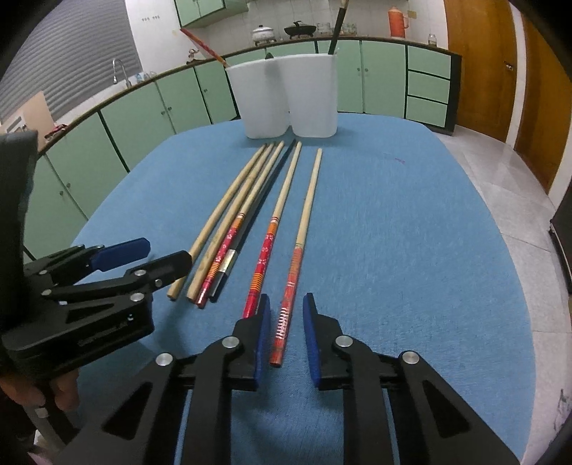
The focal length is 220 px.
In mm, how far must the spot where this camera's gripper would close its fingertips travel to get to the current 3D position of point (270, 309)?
11

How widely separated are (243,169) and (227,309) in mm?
166

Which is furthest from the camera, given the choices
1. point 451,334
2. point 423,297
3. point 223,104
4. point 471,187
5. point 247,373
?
point 223,104

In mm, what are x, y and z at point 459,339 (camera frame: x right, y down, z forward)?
(106, 59, 93)

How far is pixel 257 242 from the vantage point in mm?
169

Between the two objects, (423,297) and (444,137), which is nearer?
(423,297)

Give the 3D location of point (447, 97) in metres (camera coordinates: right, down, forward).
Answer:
(1.309, -1.182, 1.110)

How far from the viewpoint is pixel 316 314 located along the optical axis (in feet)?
0.330

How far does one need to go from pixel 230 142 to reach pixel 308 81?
0.161 meters

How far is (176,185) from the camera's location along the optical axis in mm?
258

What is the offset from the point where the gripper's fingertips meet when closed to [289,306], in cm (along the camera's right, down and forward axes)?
(0.1, 0.1, -0.3)

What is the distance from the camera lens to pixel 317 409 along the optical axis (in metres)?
0.088

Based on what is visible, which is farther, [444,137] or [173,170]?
[444,137]

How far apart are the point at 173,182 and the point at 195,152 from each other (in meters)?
0.088

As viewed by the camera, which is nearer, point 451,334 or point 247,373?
point 247,373

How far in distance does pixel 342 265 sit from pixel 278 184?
11.4 cm

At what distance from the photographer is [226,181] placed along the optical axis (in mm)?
239

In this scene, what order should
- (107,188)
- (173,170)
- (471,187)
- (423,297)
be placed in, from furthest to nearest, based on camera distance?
(107,188)
(173,170)
(471,187)
(423,297)

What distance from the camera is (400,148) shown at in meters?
0.243

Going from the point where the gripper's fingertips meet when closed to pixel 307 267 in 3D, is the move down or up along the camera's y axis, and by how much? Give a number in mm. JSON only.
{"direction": "up", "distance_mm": 20}

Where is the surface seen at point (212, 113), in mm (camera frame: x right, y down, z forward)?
(-690, -1215, 1711)

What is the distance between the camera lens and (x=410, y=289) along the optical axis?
4.85 inches

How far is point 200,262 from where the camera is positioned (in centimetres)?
16.5

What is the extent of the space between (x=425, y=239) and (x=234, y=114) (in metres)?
2.401

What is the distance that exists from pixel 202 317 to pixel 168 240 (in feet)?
0.313

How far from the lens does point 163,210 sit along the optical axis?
0.742ft

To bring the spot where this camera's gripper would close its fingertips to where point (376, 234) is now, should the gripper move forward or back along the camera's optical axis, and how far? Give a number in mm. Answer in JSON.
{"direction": "forward", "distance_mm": 27}
